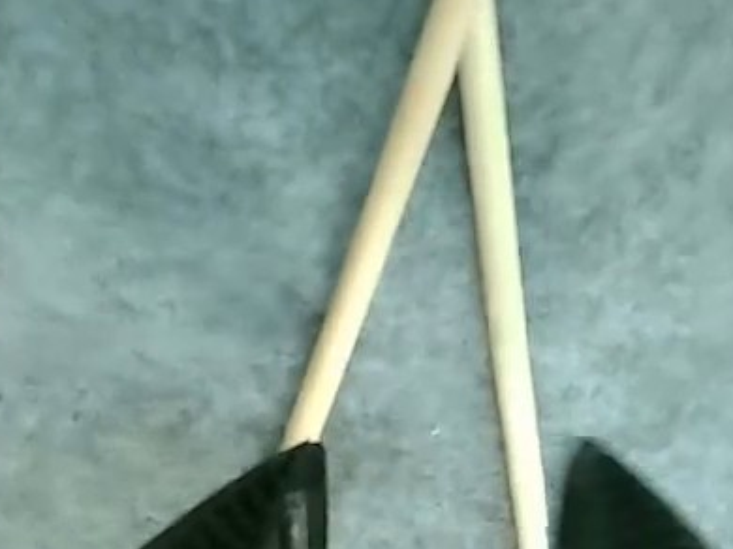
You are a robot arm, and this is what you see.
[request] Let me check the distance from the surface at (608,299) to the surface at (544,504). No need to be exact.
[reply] about 40 mm
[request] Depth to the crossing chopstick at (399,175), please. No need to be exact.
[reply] about 128 mm
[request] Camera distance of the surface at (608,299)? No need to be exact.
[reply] about 141 mm
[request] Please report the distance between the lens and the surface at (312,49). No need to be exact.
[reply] about 129 mm
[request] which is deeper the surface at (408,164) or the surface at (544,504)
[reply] the surface at (544,504)
